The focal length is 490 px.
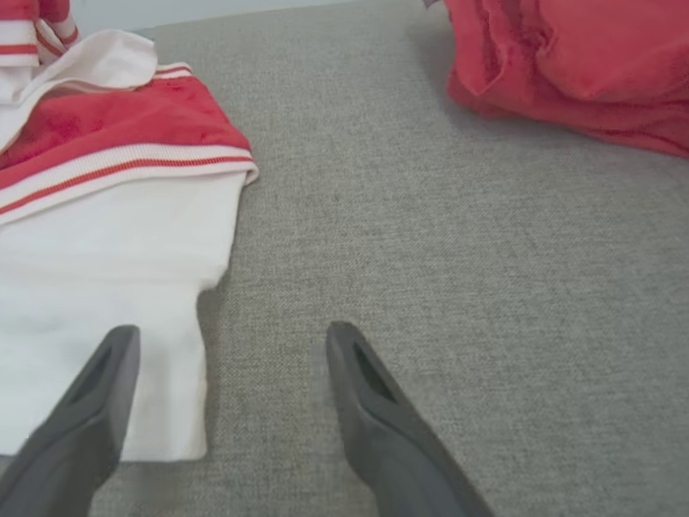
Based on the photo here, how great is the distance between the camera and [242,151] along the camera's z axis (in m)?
0.19

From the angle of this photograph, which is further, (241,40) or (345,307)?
(241,40)

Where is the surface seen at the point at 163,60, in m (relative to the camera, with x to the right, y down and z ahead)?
(-0.105, -0.116, 0.283)

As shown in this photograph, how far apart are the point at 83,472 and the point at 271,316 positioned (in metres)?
0.08

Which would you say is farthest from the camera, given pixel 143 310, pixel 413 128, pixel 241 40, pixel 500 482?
pixel 241 40

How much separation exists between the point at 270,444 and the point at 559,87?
6.25 inches

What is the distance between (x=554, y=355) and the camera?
0.14 metres

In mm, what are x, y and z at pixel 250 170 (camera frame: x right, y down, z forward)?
(-36, -34, 189)

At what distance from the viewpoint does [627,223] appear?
178 mm

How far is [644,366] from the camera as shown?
0.448 ft

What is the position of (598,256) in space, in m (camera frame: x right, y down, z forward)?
(0.079, 0.000, 0.167)

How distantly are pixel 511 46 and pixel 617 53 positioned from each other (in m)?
0.04

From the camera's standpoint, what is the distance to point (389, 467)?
0.08 meters

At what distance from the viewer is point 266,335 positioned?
14.0 centimetres

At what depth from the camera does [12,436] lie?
0.11m

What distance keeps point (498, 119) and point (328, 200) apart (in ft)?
0.29

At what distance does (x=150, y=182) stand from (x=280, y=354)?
0.288 feet

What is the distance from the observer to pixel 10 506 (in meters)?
0.06

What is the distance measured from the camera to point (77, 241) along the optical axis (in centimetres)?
15.7

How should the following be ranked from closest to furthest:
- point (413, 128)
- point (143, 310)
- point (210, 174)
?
point (143, 310)
point (210, 174)
point (413, 128)

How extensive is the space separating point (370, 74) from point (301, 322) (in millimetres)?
161

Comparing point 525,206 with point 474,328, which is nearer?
point 474,328

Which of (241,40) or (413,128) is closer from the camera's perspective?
(413,128)
